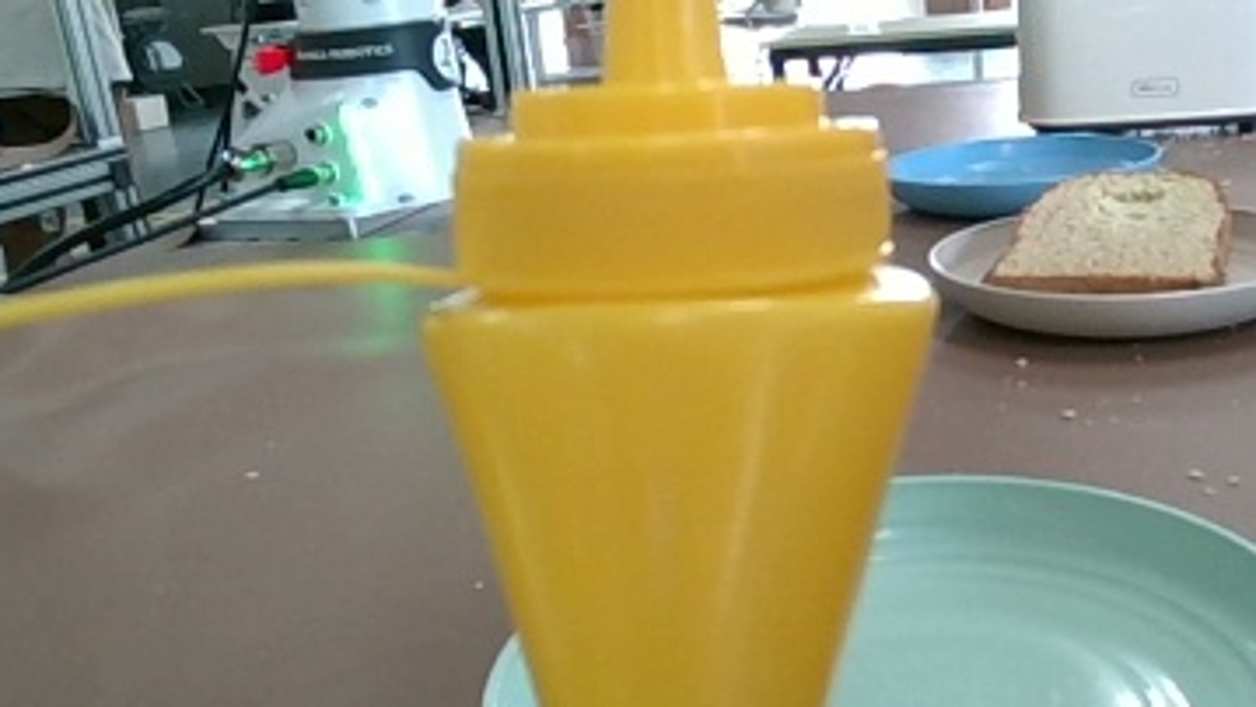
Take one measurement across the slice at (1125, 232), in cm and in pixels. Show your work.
Physical size ~ 10.8 cm
Opposite edges: (1016, 232), (1229, 232)
Size in pixels = 1229 - 1016 = 213 px
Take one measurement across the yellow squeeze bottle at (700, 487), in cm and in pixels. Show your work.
Physical size ~ 3.6 cm
Opposite edges: (455, 426), (873, 530)
Size in pixels = sqrt((873 - 455)**2 + (530 - 426)**2) = 431 px
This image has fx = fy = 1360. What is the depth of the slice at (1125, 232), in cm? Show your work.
Distance = focal length * physical size / size in pixels = 1360 * 10.8 / 213 = 69.0 cm
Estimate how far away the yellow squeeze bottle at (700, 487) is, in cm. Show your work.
Distance = focal length * physical size / size in pixels = 1360 * 3.6 / 431 = 11.4 cm
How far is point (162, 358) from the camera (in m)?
0.720
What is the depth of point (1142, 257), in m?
0.660
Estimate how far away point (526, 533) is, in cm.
10.9
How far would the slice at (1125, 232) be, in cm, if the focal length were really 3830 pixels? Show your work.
Distance = focal length * physical size / size in pixels = 3830 * 10.8 / 213 = 194.2 cm
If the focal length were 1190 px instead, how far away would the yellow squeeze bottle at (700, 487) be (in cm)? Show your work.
Distance = focal length * physical size / size in pixels = 1190 * 3.6 / 431 = 9.9 cm
